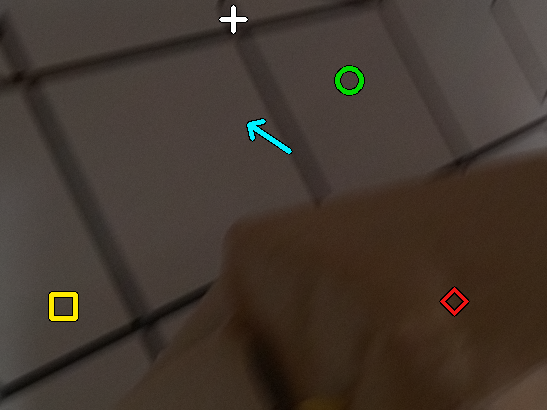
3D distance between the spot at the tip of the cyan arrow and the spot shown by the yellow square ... 112 mm
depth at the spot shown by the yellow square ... 242 mm
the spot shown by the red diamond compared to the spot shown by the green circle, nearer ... the spot shown by the red diamond
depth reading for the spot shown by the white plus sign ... 318 mm
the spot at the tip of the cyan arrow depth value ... 303 mm
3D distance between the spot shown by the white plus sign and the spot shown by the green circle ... 66 mm
